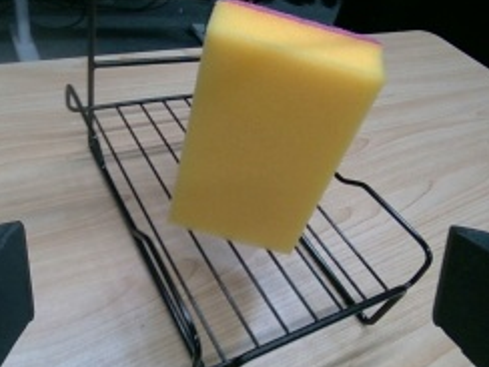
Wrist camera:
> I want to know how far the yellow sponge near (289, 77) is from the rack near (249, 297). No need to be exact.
They're about 0.14 metres apart.
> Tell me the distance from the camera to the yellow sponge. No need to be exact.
0.16 metres or so.
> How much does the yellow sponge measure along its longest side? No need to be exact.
It measures roughly 0.11 metres.
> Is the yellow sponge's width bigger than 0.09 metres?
Nope
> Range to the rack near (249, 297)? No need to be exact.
Somewhere near 0.26 metres.
